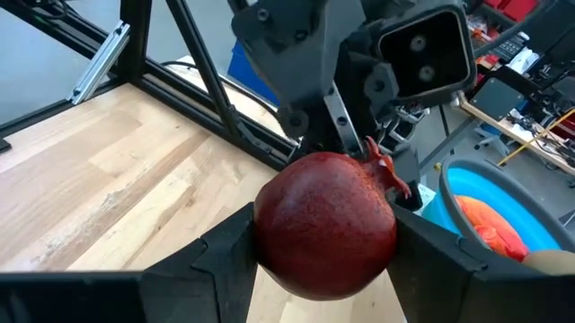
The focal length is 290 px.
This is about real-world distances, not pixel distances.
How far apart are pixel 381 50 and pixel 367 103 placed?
1.25 inches

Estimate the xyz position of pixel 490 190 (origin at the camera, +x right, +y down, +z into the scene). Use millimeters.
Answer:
(276, 38, 393)

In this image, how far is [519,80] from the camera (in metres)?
1.682

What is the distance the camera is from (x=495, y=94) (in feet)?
5.648

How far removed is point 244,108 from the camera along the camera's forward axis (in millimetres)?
617

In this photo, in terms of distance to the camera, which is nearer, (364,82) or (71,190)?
(364,82)

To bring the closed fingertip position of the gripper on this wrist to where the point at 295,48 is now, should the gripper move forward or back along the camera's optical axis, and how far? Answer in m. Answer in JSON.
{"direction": "forward", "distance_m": 0.026}

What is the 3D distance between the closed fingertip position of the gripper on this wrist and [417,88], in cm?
11.7

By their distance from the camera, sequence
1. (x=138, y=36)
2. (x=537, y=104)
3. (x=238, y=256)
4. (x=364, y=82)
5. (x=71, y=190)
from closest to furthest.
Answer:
1. (x=238, y=256)
2. (x=364, y=82)
3. (x=71, y=190)
4. (x=138, y=36)
5. (x=537, y=104)

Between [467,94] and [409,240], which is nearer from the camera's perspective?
[409,240]

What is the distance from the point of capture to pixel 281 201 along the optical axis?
3.10 inches

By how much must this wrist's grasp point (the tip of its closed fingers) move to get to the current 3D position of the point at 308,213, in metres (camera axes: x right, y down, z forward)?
(-0.005, -0.005, -0.033)

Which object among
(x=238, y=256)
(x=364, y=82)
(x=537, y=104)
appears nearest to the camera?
(x=238, y=256)

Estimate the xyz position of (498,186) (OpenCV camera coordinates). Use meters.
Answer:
(0.285, 0.031, 0.393)

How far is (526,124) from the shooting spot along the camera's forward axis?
6.204 ft

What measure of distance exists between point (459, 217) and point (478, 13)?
6.084 feet

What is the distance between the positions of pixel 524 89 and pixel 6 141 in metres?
2.237

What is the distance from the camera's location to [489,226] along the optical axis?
33.5 cm

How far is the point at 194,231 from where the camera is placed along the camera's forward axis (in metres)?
0.389

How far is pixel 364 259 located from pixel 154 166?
1.378ft

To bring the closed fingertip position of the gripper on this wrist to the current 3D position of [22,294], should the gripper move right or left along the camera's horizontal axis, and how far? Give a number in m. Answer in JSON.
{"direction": "left", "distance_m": 0.043}

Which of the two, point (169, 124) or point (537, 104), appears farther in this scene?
point (537, 104)

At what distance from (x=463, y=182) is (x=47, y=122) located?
1.901 ft

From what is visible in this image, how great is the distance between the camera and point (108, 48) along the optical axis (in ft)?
1.520

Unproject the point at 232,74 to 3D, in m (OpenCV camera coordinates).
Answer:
(-0.408, -0.642, 2.087)

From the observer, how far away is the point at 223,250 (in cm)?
6.7

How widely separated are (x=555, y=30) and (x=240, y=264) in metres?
4.801
